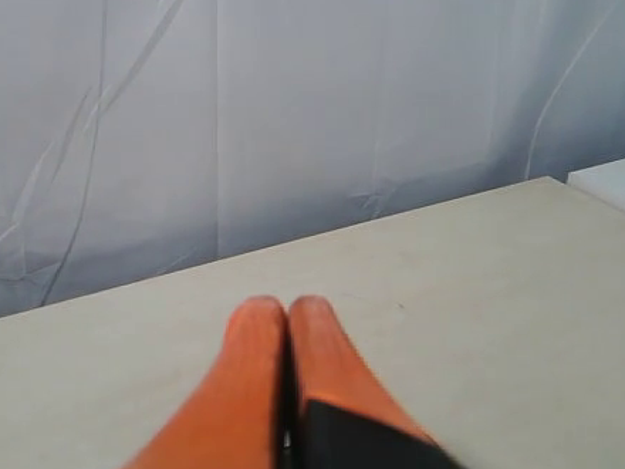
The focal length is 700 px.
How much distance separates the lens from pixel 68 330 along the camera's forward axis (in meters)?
0.76

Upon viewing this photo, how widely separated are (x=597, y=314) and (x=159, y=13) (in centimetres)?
61.1

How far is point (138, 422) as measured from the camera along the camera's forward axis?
65.4cm

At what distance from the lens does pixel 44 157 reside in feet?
2.52

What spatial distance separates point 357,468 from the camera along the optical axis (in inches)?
2.86

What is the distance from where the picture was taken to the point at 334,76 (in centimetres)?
91.7

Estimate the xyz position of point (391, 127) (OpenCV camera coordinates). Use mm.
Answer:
(115, -157, 1018)

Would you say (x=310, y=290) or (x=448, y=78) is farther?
(x=448, y=78)

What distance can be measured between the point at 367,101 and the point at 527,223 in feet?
0.97

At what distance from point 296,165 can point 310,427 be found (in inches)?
34.98

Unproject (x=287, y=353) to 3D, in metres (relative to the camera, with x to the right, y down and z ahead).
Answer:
(-0.004, 0.016, 0.100)

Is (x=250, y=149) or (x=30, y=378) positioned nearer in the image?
(x=30, y=378)

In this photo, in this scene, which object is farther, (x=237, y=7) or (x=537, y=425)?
(x=237, y=7)

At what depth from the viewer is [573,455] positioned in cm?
66.5

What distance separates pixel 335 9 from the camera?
86.3cm

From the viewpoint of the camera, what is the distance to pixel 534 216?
3.475 feet

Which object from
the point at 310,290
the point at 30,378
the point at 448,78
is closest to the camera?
the point at 30,378

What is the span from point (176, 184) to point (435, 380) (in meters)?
0.39

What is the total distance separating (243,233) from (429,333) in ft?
1.00

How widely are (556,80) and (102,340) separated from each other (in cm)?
81.7

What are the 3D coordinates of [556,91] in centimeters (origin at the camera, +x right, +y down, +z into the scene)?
(39.8, -23.5, 115.6)

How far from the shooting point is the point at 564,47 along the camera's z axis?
3.649 ft

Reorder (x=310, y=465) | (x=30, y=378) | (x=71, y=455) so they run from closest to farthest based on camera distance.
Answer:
(x=310, y=465) < (x=71, y=455) < (x=30, y=378)
